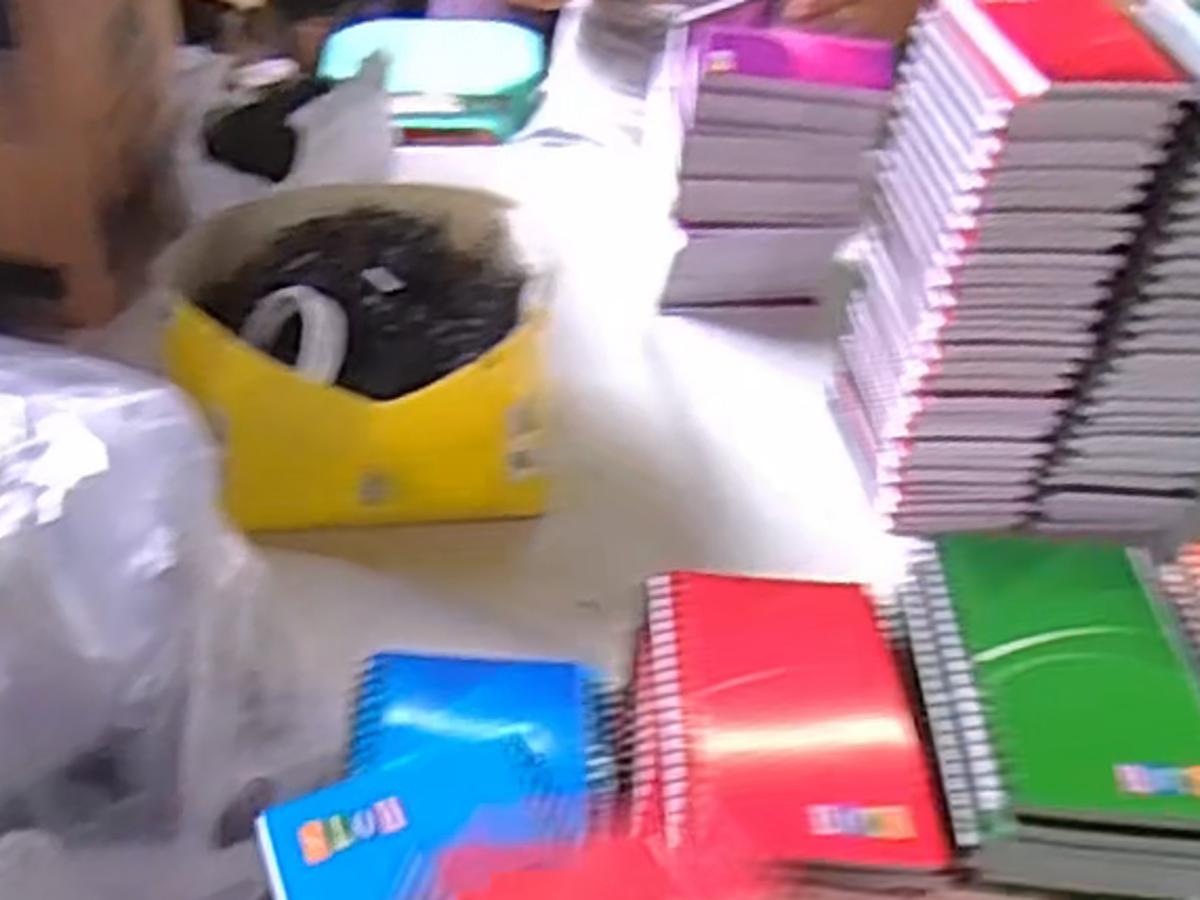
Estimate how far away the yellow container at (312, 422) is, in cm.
79.4
